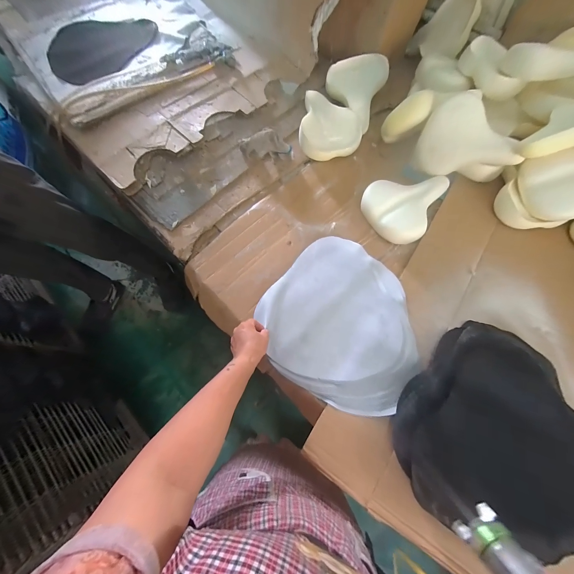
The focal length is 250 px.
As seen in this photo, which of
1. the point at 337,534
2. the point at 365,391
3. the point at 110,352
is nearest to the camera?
the point at 337,534

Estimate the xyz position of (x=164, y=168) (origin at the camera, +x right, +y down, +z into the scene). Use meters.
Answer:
(-0.353, -0.341, 0.733)

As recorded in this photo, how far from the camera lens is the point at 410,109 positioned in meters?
0.686

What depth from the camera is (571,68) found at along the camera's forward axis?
0.609m

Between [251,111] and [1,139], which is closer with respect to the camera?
[251,111]

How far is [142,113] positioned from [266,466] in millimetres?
1027

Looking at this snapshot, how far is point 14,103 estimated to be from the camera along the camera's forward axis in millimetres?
1719

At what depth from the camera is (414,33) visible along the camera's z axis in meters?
0.904

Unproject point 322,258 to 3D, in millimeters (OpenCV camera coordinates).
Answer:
(89, -71, 645)

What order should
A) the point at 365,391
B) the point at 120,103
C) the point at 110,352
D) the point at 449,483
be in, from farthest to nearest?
the point at 110,352
the point at 120,103
the point at 365,391
the point at 449,483

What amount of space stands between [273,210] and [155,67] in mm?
631

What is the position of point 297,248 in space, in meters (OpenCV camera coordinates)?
(0.028, -0.103, 0.675)

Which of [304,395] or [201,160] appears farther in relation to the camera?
[201,160]

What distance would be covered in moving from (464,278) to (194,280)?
688mm

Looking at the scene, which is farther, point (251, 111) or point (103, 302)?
point (103, 302)

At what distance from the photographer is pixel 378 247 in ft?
2.237

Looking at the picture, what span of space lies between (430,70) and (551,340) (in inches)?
30.77

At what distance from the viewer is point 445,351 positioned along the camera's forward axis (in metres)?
0.562

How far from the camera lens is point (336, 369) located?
557 millimetres

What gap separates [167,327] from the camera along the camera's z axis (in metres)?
1.293

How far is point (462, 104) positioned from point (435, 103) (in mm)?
90

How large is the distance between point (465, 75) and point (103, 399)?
1583mm

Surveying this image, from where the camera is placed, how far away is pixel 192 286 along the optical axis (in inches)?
25.75
